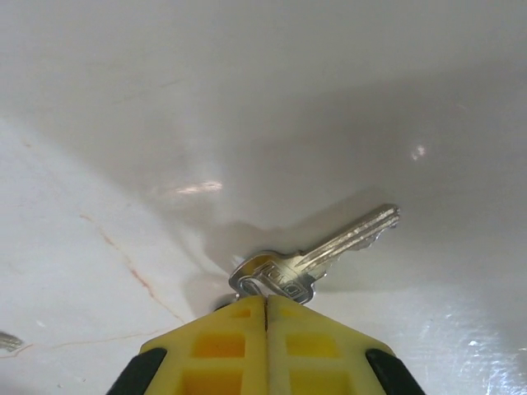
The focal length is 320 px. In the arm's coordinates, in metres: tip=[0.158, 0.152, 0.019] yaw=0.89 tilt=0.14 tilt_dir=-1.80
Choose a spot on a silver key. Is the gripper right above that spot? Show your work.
Silver key: at (346, 240)
Going straight down, the gripper lands at: (269, 292)
Offset right in the picture ≈ 0.020 m
Offset up in the picture ≈ 0.021 m
Picture right, in the arm's axes = (cos(yaw), sin(yaw)) = (cos(0.89), sin(0.89)) = (0.629, 0.777)
Picture up, in the arm's axes = (-sin(yaw), cos(yaw)) = (-0.777, 0.629)
Move = offset right × picture right + offset up × picture up = 0.020 × (0.629, 0.777) + 0.021 × (-0.777, 0.629) = (-0.004, 0.029) m
New position = tip + move = (0.158, 0.152) + (-0.004, 0.029) = (0.154, 0.181) m
Length of the move = √((-0.004)² + 0.029²) = 0.029 m
Lined up (within 0.02 m)? 0.029 ≥ 0.02, so no
